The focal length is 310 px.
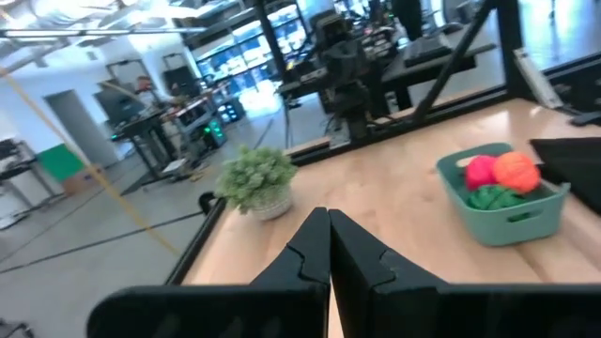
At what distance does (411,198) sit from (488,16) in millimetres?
461

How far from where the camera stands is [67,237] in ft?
12.502

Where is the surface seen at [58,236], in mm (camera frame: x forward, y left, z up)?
(3986, 3239, -851)

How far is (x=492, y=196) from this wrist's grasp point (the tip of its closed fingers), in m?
0.314

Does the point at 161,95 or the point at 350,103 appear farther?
the point at 161,95

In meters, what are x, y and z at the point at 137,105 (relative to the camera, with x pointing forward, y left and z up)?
(4.304, 2.357, 0.947)

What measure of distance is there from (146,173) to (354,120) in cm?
488.3

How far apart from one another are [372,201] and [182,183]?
3.945 meters

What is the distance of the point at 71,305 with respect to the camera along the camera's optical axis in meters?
2.289

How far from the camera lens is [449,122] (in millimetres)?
701

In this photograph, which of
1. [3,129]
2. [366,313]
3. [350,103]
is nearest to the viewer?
[366,313]

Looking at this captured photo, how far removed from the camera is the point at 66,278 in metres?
2.751

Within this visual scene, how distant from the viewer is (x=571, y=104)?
2.193ft

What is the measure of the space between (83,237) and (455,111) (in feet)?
13.919

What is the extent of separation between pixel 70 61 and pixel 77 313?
460.4 cm

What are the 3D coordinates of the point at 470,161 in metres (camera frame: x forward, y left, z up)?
(0.441, -0.244, 0.016)

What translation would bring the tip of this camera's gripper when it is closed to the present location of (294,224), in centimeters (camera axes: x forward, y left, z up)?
(45.0, 2.6, -7.8)

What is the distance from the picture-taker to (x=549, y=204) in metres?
0.311

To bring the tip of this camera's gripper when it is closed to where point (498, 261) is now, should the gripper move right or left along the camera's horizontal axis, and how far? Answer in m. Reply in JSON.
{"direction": "right", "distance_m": 0.208}

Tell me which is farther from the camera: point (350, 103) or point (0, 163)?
point (0, 163)

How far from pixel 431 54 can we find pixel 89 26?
589.7 cm

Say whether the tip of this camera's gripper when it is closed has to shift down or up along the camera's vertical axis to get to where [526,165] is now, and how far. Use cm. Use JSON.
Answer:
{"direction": "up", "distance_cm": 2.6}

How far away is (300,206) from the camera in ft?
2.005

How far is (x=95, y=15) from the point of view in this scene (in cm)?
489.1

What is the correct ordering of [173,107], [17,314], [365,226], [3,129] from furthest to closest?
[3,129]
[173,107]
[17,314]
[365,226]

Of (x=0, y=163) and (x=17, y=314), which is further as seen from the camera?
(x=0, y=163)

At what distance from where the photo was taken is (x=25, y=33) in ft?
14.870
